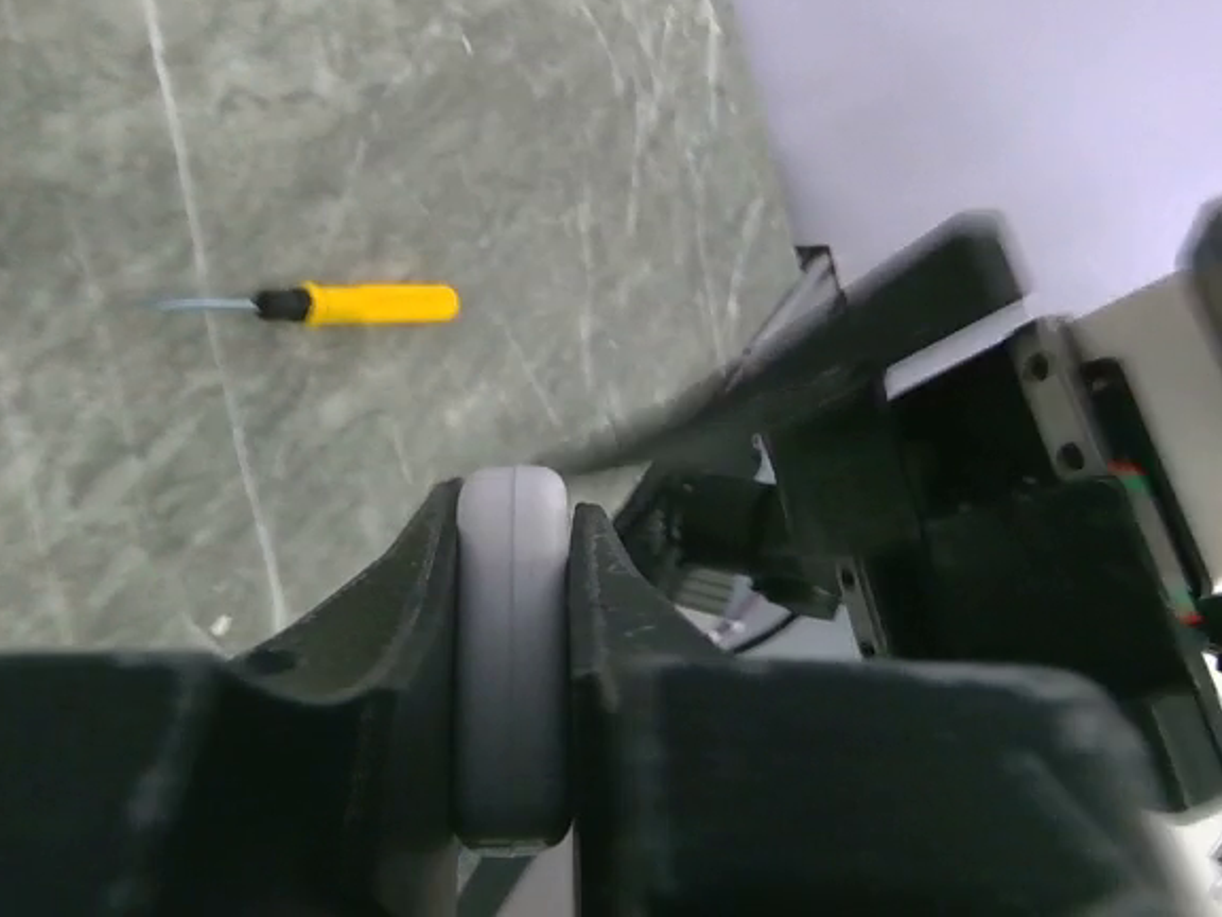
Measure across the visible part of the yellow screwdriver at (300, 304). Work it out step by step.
Physical size ~ 13.5 cm
Edges: (151, 304), (459, 304)
Size in the image = 459 - 151 = 308 px
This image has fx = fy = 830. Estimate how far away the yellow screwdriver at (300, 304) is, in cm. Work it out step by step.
Depth = focal length * physical size / size in the image = 830 * 13.5 / 308 = 36.4 cm
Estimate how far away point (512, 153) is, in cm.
43.4
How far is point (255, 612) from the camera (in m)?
0.344
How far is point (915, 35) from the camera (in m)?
0.567
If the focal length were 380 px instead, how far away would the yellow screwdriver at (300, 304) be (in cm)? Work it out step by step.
Depth = focal length * physical size / size in the image = 380 * 13.5 / 308 = 16.7 cm
